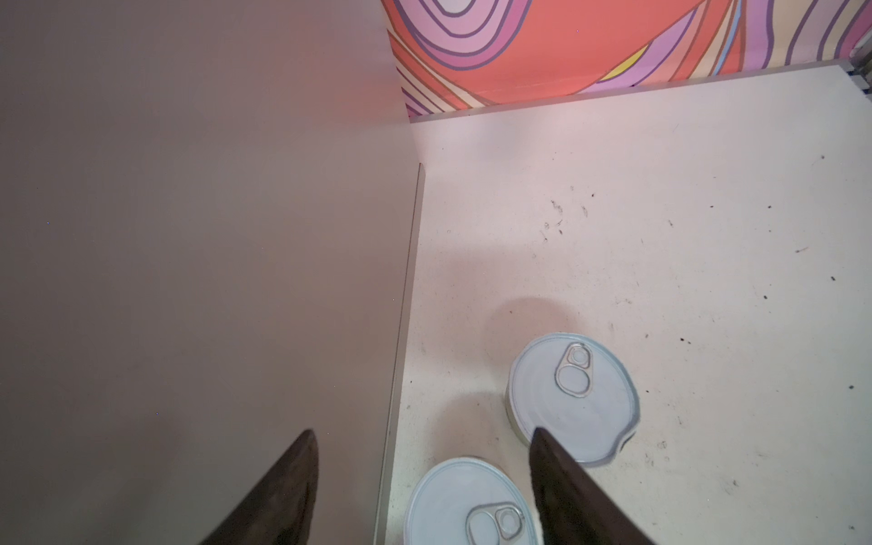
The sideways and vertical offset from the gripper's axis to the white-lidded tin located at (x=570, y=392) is 9.8 centimeters to the right and 6.3 centimeters down.
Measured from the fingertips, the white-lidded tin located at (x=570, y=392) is 13.9 centimeters away.
